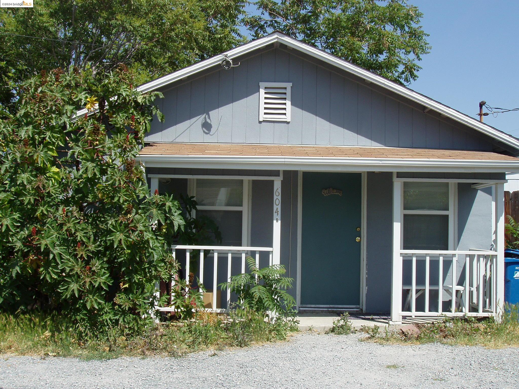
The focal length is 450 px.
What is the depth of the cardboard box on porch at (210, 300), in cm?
671.9
